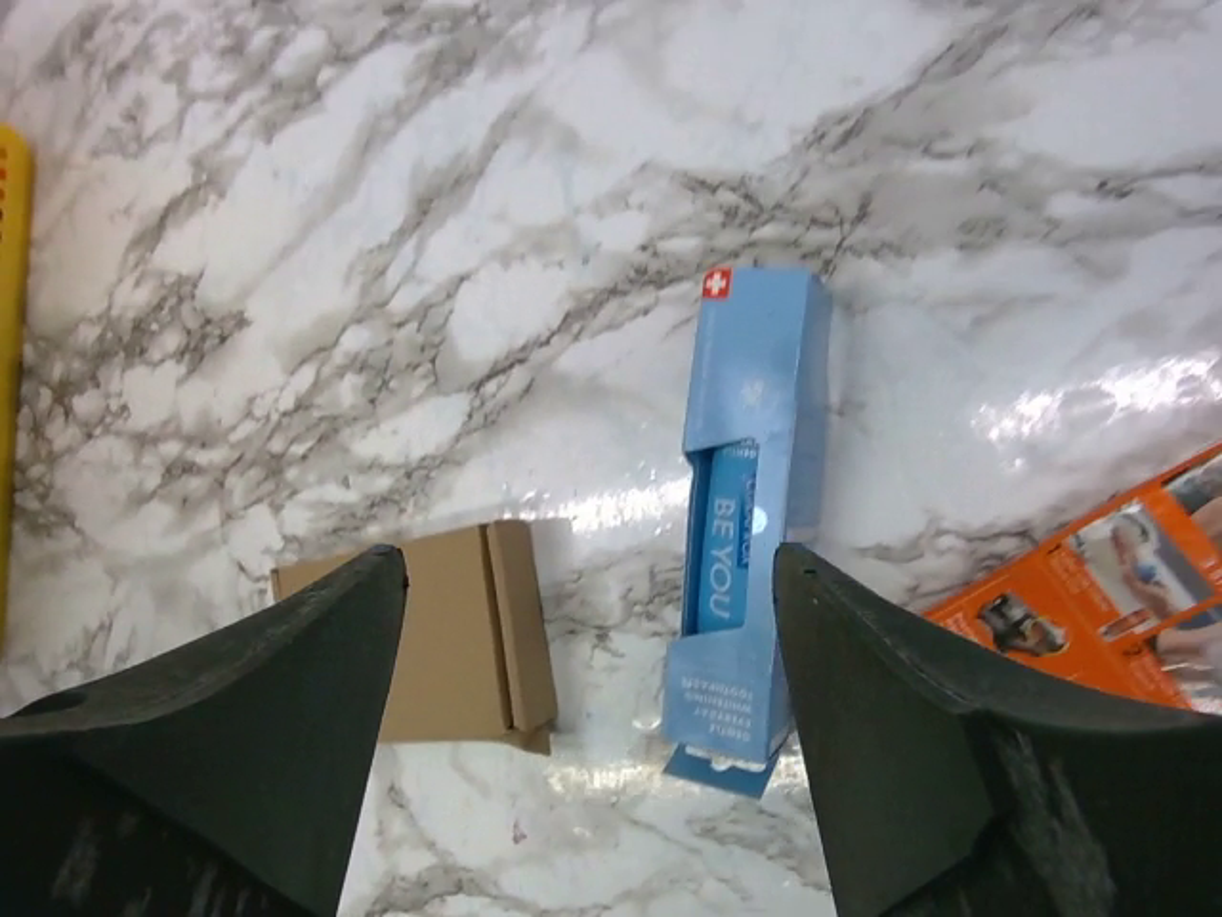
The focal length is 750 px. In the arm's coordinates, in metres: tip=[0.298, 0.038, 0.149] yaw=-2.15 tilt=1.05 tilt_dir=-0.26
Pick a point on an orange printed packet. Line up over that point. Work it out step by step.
Orange printed packet: pixel (1114, 606)
Where the gripper would land: (756, 548)
Error right in the picture ≈ 0.098 m
Error up in the picture ≈ -0.016 m
Picture right, in the arm's axes = (cos(yaw), sin(yaw)) = (cos(-2.15), sin(-2.15)) = (-0.547, -0.837)
Picture up, in the arm's axes = (-sin(yaw), cos(yaw)) = (0.837, -0.547)
Move = error right × picture right + error up × picture up = 0.098 × (-0.547, -0.837) + (-0.016) × (0.837, -0.547) = (-0.067, -0.073) m
New position = tip + move = (0.298, 0.038) + (-0.067, -0.073) = (0.231, -0.035) m
Length of the move = √((-0.067)² + (-0.073)²) = 0.099 m
Lined up before the move (within 0.02 m)? 0.099 ≥ 0.02, so no
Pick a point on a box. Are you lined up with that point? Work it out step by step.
Box: pixel (472, 667)
Where the gripper would land: (756, 548)
Error right in the picture ≈ -0.116 m
Error up in the picture ≈ -0.046 m
Picture right, in the arm's axes = (cos(yaw), sin(yaw)) = (cos(-2.15), sin(-2.15)) = (-0.547, -0.837)
Picture up, in the arm's axes = (-sin(yaw), cos(yaw)) = (0.837, -0.547)
Move = error right × picture right + error up × picture up = -0.116 × (-0.547, -0.837) + (-0.046) × (0.837, -0.547) = (0.025, 0.122) m
New position = tip + move = (0.298, 0.038) + (0.025, 0.122) = (0.323, 0.160) m
Length of the move = √(0.025² + 0.122²) = 0.125 m
Lined up (within 0.02 m)? 0.125 ≥ 0.02, so no
